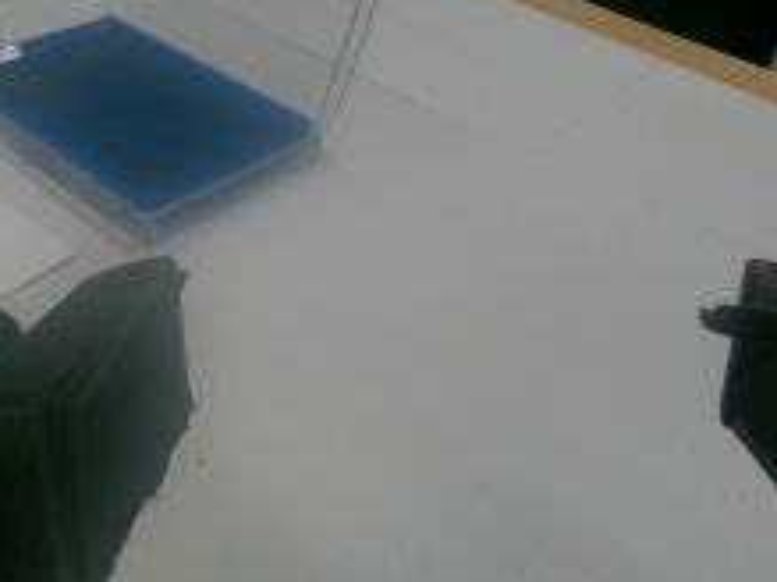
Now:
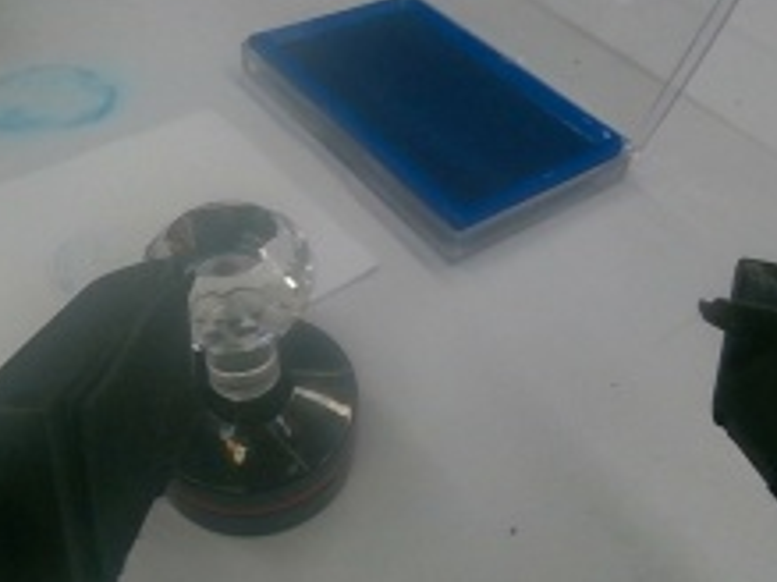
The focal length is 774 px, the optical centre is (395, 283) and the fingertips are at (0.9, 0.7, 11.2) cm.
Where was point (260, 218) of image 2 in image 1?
out of view
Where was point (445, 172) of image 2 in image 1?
[136, 164]
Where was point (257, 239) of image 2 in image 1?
out of view
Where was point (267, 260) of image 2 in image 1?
out of view
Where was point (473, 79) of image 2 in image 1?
[169, 84]
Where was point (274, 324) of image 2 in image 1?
out of view
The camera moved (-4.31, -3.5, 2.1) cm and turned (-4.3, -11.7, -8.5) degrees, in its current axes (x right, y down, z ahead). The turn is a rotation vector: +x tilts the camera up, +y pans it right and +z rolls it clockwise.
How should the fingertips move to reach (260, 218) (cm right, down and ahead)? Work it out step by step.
In image 1: out of view, so can't triangulate
Depth by eye ≈ 15.8 cm
Right of the camera = (x − centre x) × depth ÷ focal length = (260 − 395) × 15.8 ÷ 774 = -2.8 cm
Down from the camera = (y − centre y) × depth ÷ focal length = (218 − 283) × 15.8 ÷ 774 = -1.3 cm
Offset = (right, down, depth) − fingertips = (-2.8, -1.3, 15.8) − (0.9, 0.7, 11.2) = (-3.7, -2.0, 4.6) cm
Between the fingers? no
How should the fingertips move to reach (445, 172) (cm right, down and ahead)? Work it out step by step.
In image 1: (136, 164)
Lens distortion: small
Without the rotation = (136, 164) rotated by (4.3, 11.7, 8.5) degrees = (323, 86)
Parallax in x = 323 − 445 = -122 px
Pixels from centre = 323 − 395 = -72 px
Depth = (focal length × move right − pixels from centre × move ahead) ÷ parallax = (774 × (-4.31) − (-72) × 2.1) ÷ (-122) = (-3335.94 − (-151.2)) ÷ (-122) = -3184.74 ÷ (-122) = 26.1 cm
Right of the camera = (x − centre x) × depth ÷ focal length = (445 − 395) × 26.1 ÷ 774 = 1.7 cm
Down from the camera = (y − centre y) × depth ÷ focal length = (172 − 283) × 26.1 ÷ 774 = -3.7 cm
Offset = (right, down, depth) − fingertips = (1.7, -3.7, 26.1) − (0.9, 0.7, 11.2) = (0.8, -4.4, 14.9) cm
Between the fingers? no
